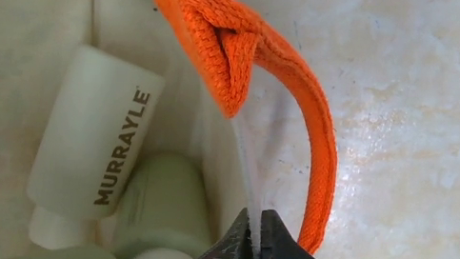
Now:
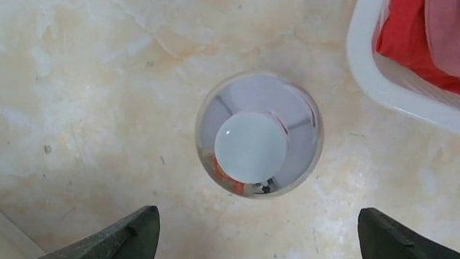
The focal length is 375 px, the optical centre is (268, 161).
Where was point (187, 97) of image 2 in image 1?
out of view
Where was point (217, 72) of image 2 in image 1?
out of view
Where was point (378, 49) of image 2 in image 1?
out of view
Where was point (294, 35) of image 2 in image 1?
out of view
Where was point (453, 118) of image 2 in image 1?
out of view
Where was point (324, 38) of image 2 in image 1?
out of view
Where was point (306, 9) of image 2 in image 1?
out of view
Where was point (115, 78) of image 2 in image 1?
out of view
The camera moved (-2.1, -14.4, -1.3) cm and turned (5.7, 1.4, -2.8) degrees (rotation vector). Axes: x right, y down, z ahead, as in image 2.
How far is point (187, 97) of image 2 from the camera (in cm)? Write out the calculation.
Same point in image 1: out of view, so can't triangulate
Estimated depth: about 31.9 cm
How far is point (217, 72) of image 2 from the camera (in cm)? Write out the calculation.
Same point in image 1: out of view, so can't triangulate
Estimated depth: about 31.5 cm
